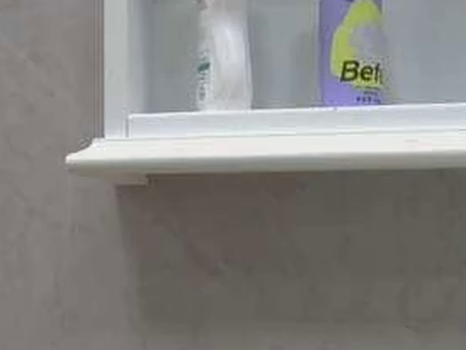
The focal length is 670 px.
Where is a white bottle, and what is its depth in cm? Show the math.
Pixel: (220, 16)
Edges: (198, 15), (248, 14)
Size in pixels = √((248 - 198)² + (15 - 14)²) = 50 px
Real size ≈ 3.6 cm
Distance from the camera = focal length × real size / size in pixels = 670 × 3.6 / 50 = 48.2 cm
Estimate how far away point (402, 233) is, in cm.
53.1
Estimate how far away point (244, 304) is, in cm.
55.5
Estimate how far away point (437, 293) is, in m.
0.526
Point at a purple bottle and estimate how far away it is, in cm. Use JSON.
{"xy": [351, 28], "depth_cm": 46.6}
